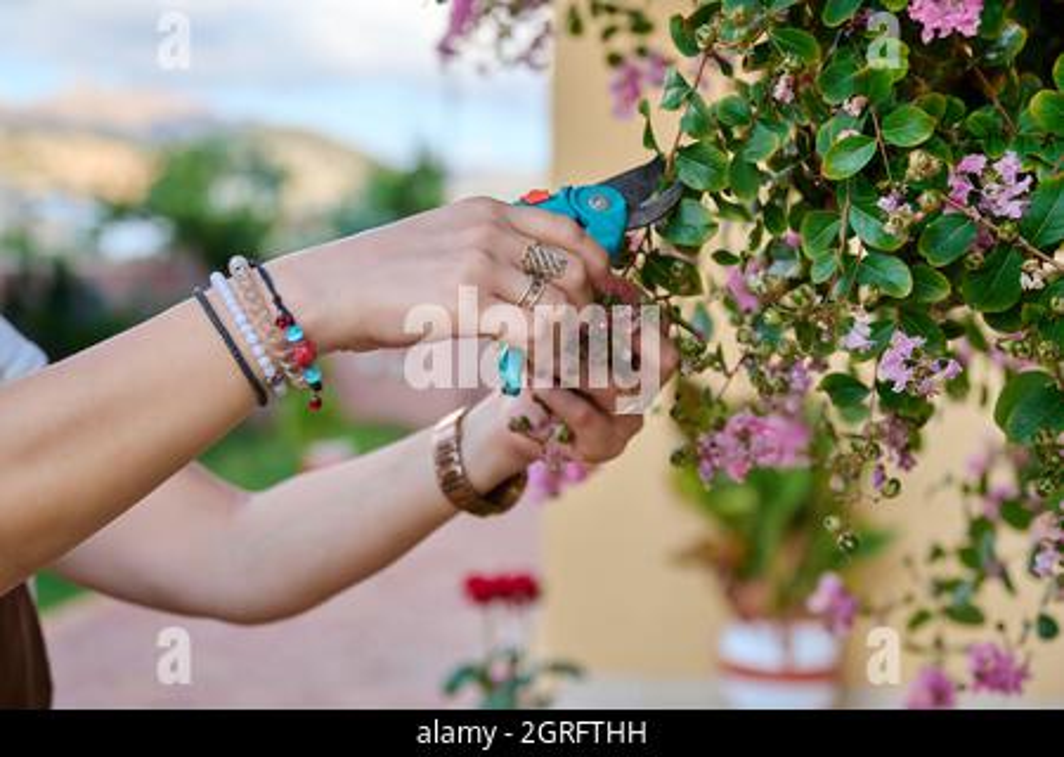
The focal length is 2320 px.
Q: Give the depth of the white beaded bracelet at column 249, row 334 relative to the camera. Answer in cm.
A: The camera is 103 centimetres from the white beaded bracelet at column 249, row 334.
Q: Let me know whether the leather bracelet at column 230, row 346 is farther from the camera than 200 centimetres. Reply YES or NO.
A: NO.
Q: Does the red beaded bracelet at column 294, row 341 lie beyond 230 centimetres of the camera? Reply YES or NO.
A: NO.
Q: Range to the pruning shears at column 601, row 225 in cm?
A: Depth: 108 centimetres.
